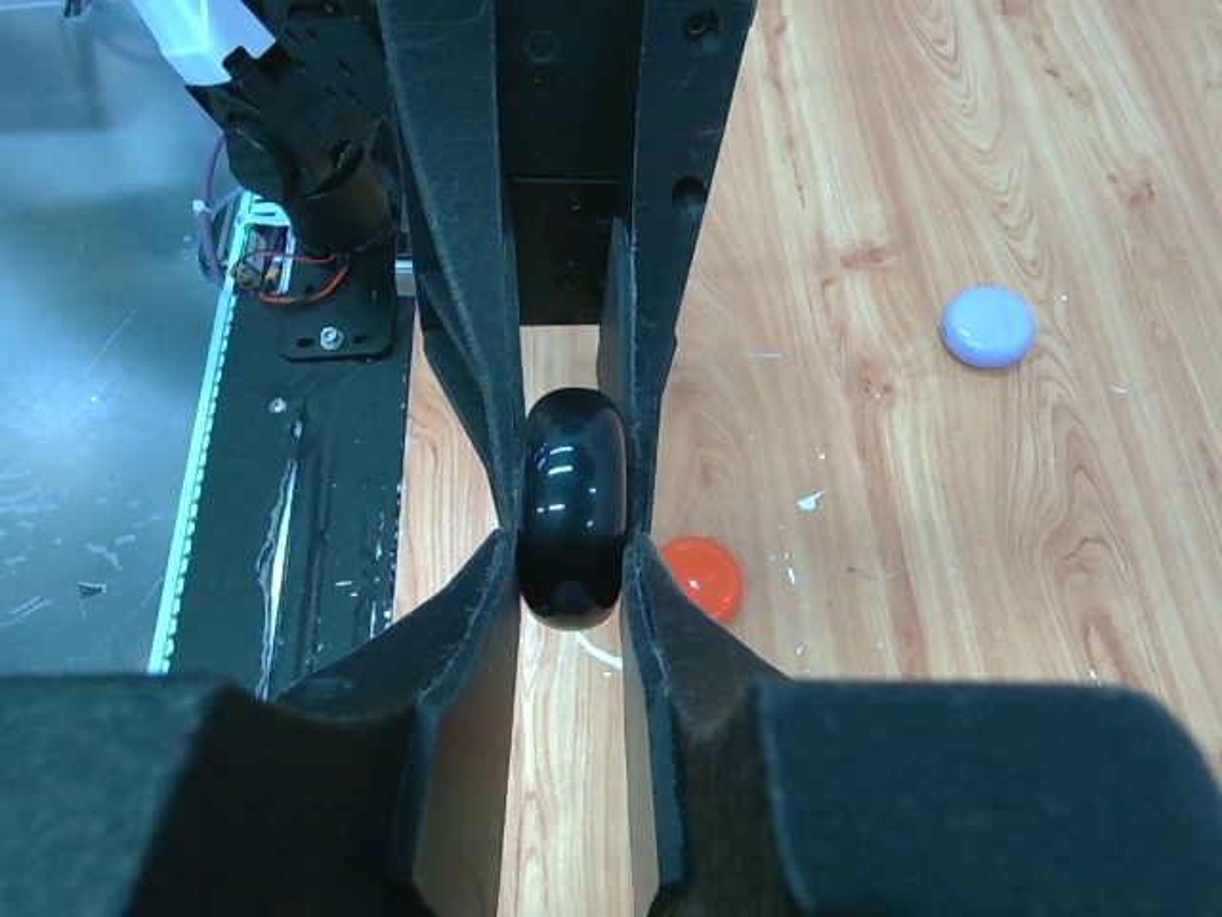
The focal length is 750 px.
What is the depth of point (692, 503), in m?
0.407
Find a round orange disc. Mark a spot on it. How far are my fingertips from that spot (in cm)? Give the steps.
Where the fingertips would meet: pixel (573, 551), depth ~ 14.9 cm
Round orange disc: pixel (707, 572), depth ~ 37.2 cm
Forward = object depth - fingertip depth = 37.2 - 14.9 = 22.3 cm
Right of the fingertips ~ 5.7 cm
Down from the fingertips ~ 4.0 cm
Distance = sqrt(forward**2 + right**2 + down**2) = sqrt(22.3**2 + 5.7**2 + 4.0**2) = 23.4 cm
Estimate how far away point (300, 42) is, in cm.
27.4
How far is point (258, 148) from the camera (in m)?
0.369
